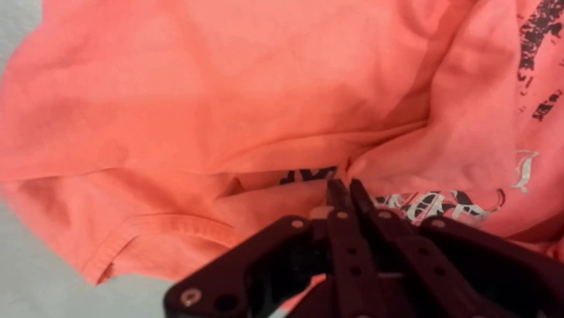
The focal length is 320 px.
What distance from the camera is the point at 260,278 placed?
10.0 cm

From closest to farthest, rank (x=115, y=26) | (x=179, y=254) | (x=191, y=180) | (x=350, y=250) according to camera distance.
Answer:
(x=350, y=250), (x=115, y=26), (x=191, y=180), (x=179, y=254)

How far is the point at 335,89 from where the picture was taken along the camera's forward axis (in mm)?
179

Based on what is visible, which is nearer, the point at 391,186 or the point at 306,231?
the point at 306,231

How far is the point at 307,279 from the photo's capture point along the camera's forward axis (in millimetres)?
125

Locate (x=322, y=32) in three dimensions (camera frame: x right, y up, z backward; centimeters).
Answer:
(2.0, 6.7, -17.0)

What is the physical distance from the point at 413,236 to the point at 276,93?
0.357ft

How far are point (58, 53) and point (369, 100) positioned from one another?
0.165 metres

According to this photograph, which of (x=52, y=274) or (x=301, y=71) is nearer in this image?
(x=301, y=71)

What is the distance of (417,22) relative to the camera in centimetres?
16.1

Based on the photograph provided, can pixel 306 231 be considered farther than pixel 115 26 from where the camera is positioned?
No

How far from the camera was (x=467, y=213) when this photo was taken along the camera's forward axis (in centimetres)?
19.9

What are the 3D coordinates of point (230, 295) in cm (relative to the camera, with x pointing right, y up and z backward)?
(-1.4, -3.7, -8.8)

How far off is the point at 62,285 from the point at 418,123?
286 mm

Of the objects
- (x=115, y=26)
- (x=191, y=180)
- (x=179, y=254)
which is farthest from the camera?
(x=179, y=254)

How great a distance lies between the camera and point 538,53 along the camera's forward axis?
163mm

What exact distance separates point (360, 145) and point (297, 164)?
38mm

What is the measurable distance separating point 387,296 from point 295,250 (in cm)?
3.8

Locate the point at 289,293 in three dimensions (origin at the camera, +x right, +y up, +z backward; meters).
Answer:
(0.002, -0.049, -0.118)

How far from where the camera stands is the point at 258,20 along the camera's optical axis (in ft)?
0.556

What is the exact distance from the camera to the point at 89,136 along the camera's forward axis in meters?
0.185

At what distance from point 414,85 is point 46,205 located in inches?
9.68

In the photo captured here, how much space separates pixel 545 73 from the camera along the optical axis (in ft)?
0.548
